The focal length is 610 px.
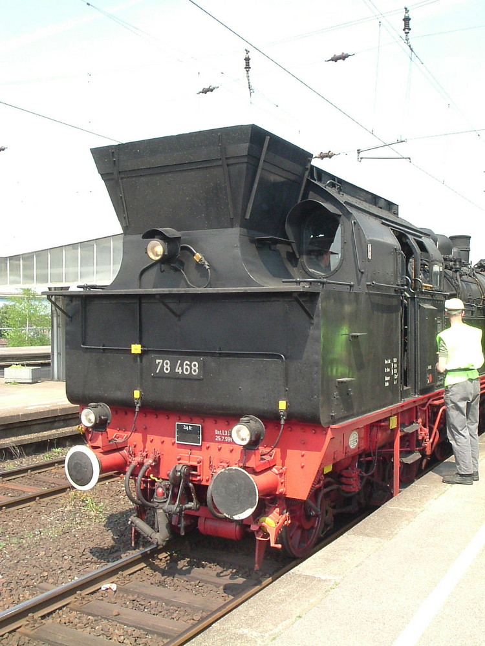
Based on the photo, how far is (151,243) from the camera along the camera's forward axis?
477 cm

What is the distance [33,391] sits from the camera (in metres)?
14.0

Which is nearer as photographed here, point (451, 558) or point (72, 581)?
point (451, 558)

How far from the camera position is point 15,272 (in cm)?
3117

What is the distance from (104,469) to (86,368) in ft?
3.09

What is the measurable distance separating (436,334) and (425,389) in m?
0.74

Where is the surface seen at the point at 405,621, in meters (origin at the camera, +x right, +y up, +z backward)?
(0.84, -1.54, -3.13)

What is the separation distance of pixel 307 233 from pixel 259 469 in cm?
206

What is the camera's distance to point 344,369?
450cm

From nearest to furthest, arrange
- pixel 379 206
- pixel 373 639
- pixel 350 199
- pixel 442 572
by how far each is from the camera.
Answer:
pixel 373 639 < pixel 442 572 < pixel 350 199 < pixel 379 206

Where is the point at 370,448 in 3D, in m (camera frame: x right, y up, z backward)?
(1.11, -1.09, -5.27)

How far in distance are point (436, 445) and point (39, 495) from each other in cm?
485

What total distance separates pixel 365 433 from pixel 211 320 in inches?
65.8

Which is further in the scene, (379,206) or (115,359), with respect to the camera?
(379,206)

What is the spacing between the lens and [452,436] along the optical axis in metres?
6.11

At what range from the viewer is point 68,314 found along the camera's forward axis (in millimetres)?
5324

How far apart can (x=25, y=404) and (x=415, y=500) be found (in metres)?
8.54

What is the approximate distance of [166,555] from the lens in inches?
206

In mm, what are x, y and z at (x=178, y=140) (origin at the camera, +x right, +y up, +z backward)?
(-503, 1428, -4750)

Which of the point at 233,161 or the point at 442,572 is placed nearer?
the point at 442,572

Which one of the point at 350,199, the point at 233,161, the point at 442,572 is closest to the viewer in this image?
the point at 442,572

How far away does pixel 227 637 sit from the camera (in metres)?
3.07

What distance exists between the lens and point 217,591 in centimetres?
464
